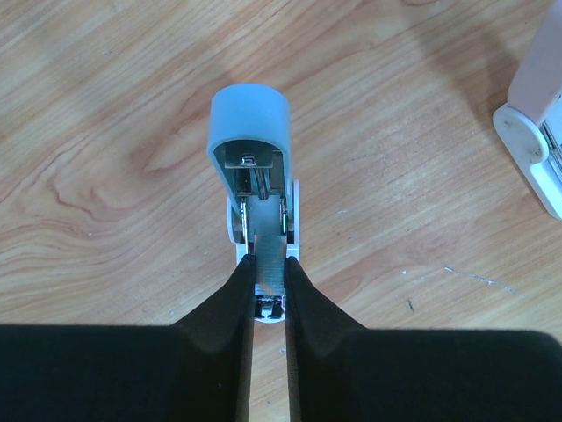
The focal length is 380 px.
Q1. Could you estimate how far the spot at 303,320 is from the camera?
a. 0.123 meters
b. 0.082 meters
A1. b

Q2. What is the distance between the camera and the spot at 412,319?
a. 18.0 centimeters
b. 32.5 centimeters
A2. a

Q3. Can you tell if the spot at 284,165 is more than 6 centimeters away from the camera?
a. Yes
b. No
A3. a

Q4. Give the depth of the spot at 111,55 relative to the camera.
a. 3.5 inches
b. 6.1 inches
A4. b

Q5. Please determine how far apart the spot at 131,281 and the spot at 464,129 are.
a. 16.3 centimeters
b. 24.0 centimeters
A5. a

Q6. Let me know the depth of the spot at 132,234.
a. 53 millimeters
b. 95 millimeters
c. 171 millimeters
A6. c

